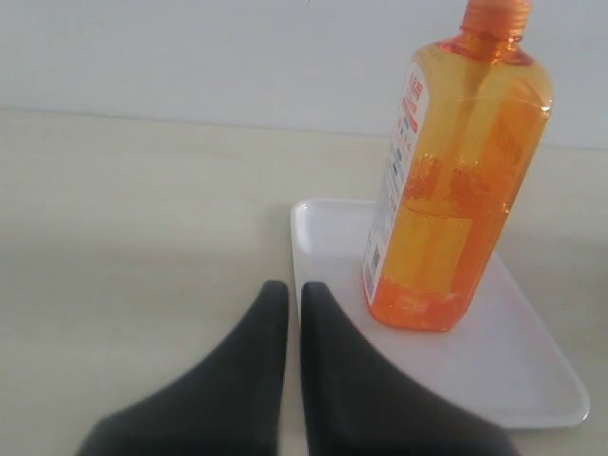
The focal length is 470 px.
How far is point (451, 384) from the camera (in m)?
0.333
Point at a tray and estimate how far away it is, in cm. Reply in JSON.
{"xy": [517, 365], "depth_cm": 35.3}
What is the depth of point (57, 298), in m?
0.369
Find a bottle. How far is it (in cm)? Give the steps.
Pixel: (455, 180)
Edges: (392, 144), (521, 181)
Size in the image = sqrt((521 - 392)^2 + (181 - 144)^2) = 134 px
True size ≈ 8.9 cm
Distance = focal length * true size / size in the image = 470 * 8.9 / 134 = 31.2 cm
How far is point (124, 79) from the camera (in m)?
0.652
